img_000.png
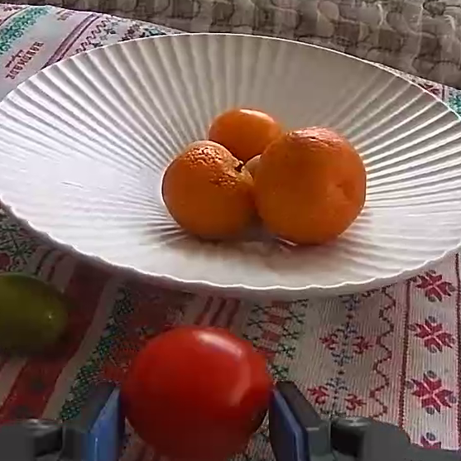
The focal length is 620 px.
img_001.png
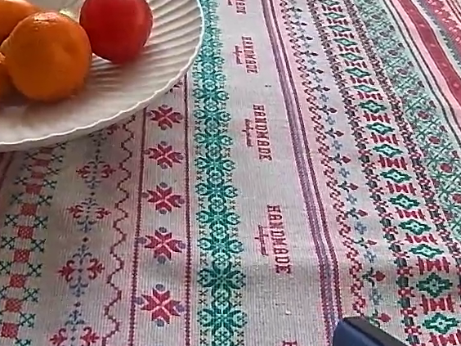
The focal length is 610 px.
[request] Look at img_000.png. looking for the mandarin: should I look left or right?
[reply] right
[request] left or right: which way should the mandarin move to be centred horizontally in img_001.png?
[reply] right
